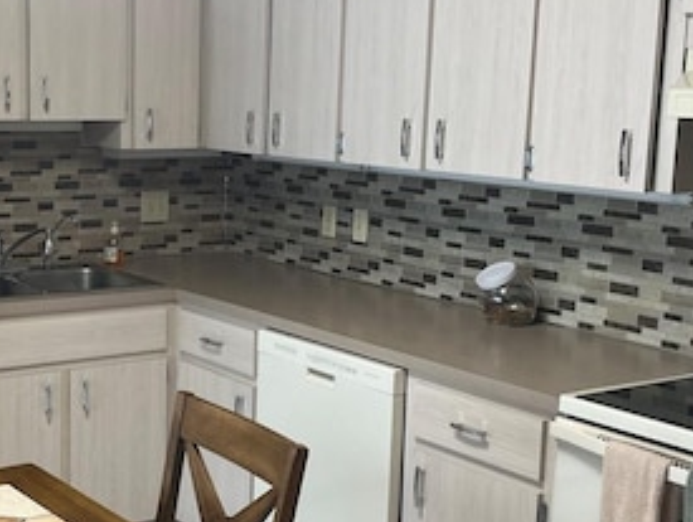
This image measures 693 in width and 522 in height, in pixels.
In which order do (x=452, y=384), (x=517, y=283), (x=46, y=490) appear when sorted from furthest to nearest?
(x=517, y=283) → (x=452, y=384) → (x=46, y=490)

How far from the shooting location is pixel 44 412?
144 inches

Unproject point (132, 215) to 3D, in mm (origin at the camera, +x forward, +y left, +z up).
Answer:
(4442, 788, 168)

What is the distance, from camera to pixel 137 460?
389 centimetres

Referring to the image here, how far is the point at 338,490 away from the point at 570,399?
0.88 m

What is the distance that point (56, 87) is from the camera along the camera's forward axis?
3.90 m

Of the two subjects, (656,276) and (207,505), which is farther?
(656,276)

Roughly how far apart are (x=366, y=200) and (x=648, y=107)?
1.36 metres

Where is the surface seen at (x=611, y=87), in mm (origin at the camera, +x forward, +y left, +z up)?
(2970, -607, 404)

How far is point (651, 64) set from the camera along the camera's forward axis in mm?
2878

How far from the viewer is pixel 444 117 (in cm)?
339

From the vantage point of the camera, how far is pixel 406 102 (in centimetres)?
350

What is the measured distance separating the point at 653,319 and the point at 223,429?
4.62 feet

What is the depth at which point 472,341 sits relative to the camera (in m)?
3.23

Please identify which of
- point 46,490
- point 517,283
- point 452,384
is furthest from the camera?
point 517,283

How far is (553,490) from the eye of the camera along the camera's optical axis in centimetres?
270

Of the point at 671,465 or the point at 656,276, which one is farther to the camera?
the point at 656,276

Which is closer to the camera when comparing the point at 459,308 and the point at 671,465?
the point at 671,465

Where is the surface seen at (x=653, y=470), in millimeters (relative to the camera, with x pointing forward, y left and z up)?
(2421, -578, -400)

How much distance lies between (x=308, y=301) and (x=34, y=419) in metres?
0.92

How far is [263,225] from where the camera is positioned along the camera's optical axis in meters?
4.57

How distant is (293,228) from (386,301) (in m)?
0.75

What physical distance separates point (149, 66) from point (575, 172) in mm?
1671
